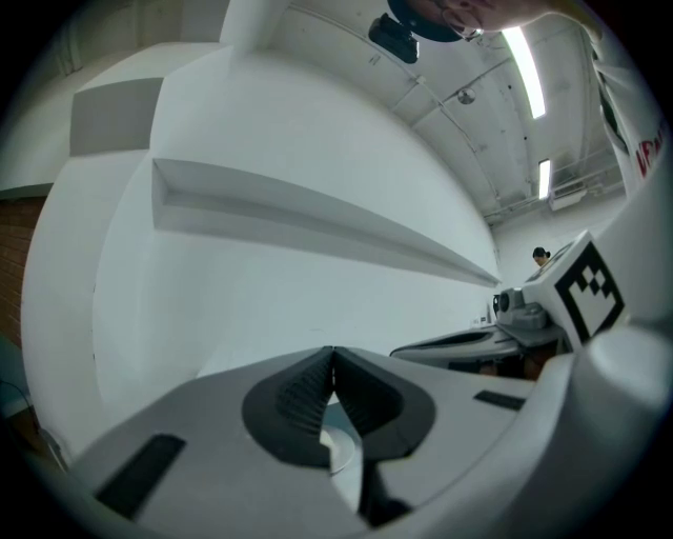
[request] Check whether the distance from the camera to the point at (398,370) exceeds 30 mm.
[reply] Yep.
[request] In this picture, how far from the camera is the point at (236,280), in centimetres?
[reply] Roughly 44.1 cm.
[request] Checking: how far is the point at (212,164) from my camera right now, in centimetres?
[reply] Roughly 31.9 cm.
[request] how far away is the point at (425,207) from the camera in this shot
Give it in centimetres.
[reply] Roughly 89.1 cm.
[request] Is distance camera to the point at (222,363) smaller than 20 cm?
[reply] Nope.
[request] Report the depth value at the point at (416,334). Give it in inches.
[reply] Roughly 32.6 in.
